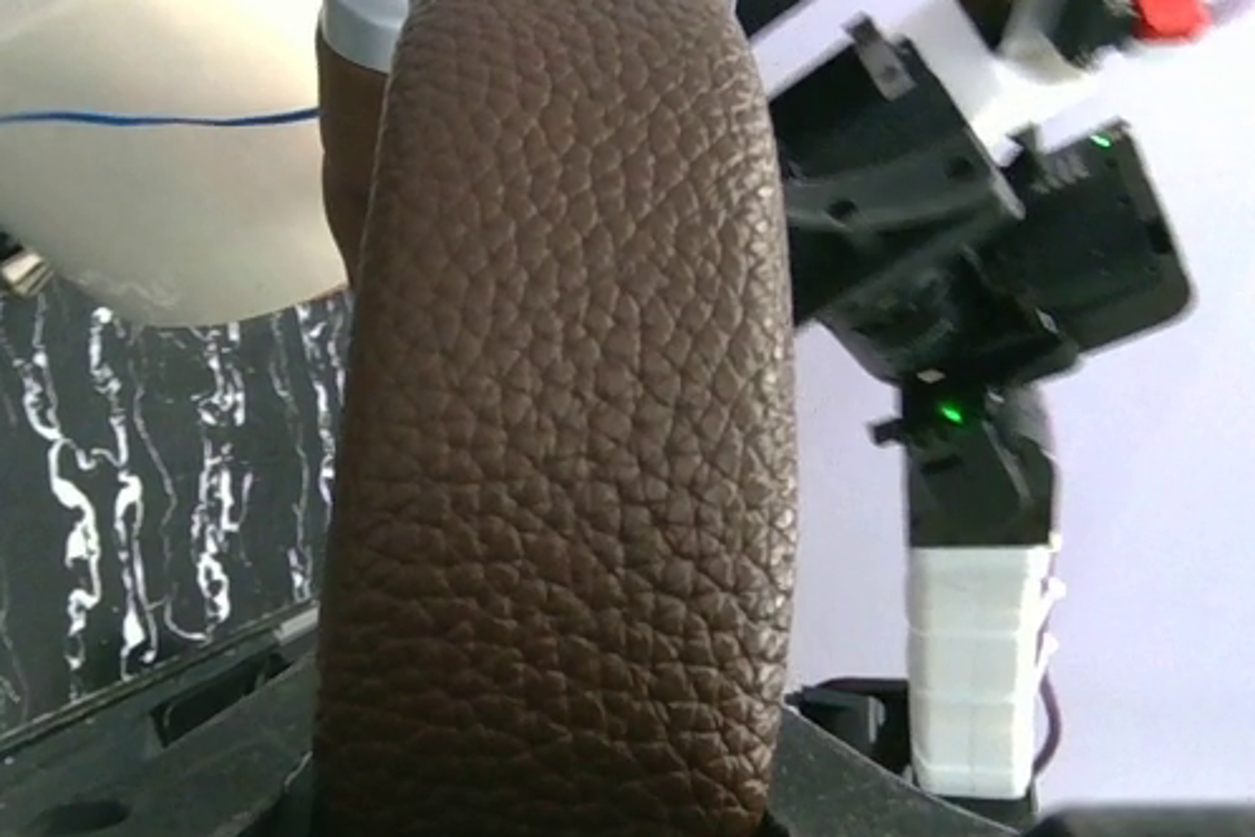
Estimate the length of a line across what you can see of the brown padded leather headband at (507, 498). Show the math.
Real span ≈ 3.2 cm
Opposite edges: (336, 497), (792, 502)
Span in the image = √((792 - 336)² + (502 - 497)²) = 456 px
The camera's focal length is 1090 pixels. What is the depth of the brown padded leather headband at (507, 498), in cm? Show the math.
Depth = focal length × real span / span in the image = 1090 × 3.2 / 456 = 7.6 cm
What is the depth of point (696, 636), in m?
0.074
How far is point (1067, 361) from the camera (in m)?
0.404
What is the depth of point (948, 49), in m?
0.345
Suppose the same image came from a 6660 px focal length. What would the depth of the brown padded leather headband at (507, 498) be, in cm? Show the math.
Depth = focal length × real span / span in the image = 6660 × 3.2 / 456 = 46.7 cm
